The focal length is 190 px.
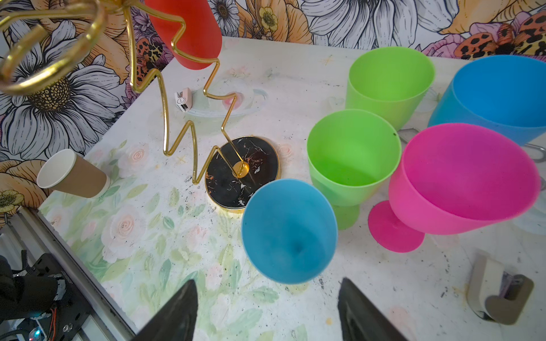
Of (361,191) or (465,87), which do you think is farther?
(465,87)

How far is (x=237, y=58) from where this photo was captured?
0.577 meters

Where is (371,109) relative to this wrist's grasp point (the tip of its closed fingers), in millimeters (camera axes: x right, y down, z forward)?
(114, -122, 112)

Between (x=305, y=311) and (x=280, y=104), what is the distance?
15.25 inches

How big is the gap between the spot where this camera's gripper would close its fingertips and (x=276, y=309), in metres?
0.228

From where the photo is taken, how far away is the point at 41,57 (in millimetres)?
463

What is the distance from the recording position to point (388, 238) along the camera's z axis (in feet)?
0.936

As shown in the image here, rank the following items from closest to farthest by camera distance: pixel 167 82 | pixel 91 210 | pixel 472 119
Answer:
pixel 472 119
pixel 91 210
pixel 167 82

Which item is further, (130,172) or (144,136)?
(144,136)

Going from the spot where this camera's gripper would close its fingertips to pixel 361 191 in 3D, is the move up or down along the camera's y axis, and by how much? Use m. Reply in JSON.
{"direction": "up", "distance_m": 0.041}

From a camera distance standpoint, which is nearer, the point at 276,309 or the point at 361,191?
the point at 361,191

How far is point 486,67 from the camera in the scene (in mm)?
192

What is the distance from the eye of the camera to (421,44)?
42.5 centimetres

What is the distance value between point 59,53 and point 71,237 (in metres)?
0.435

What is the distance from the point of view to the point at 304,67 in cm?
48.9

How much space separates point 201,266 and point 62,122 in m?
0.571

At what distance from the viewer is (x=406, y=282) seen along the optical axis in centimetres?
26.1

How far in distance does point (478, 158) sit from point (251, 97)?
430 mm

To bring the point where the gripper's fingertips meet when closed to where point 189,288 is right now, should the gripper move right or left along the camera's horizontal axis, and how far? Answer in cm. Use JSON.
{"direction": "left", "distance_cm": 3.4}

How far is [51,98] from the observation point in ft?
1.628

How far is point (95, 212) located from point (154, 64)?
0.514m

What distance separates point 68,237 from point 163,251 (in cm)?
26.1

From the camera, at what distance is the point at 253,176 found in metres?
0.364

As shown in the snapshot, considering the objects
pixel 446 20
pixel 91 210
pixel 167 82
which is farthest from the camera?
pixel 167 82

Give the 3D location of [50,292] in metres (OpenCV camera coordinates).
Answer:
(-0.377, 0.181, 0.330)

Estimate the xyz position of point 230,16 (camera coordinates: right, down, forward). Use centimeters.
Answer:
(-11.9, -48.9, 60.8)

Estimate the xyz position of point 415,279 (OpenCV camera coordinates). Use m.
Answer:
(0.201, 0.126, 0.259)
